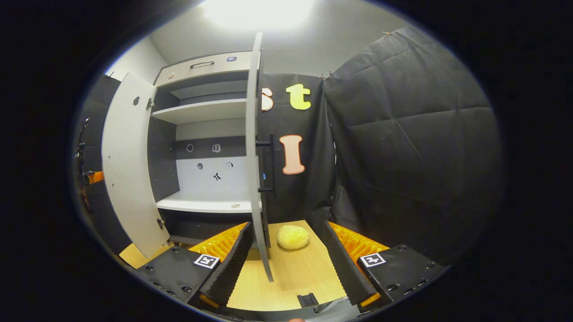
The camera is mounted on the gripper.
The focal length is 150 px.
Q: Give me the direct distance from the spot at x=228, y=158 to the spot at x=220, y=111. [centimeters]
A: The distance separating the spot at x=228, y=158 and the spot at x=220, y=111 is roughly 25cm.
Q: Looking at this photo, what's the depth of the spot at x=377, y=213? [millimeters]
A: The distance from the camera to the spot at x=377, y=213 is 560mm.
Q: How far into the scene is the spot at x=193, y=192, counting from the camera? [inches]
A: From the viewpoint of this photo, the spot at x=193, y=192 is 23in away.
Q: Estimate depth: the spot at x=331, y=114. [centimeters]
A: The spot at x=331, y=114 is at a depth of 82cm.
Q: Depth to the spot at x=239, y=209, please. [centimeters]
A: The spot at x=239, y=209 appears at a camera distance of 45cm.
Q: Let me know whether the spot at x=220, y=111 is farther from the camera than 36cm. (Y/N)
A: Y
